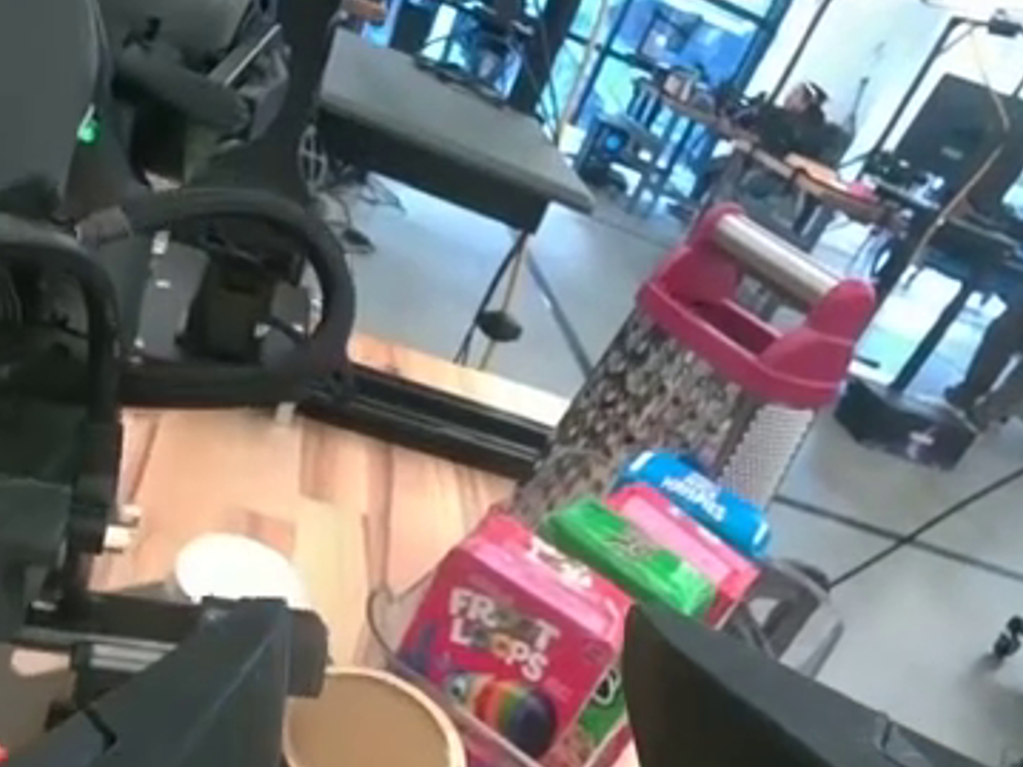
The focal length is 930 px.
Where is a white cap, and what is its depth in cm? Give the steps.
Position in the image: (229, 568)
Edge pixels: (174, 565), (294, 572)
Size in pixels = sqrt((294 - 174)**2 + (572 - 565)**2) = 120 px
Real size ~ 4.1 cm
Distance = focal length * real size / size in pixels = 930 * 4.1 / 120 = 31.8 cm
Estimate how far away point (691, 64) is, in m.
4.471
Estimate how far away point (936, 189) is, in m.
3.884
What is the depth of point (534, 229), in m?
1.006
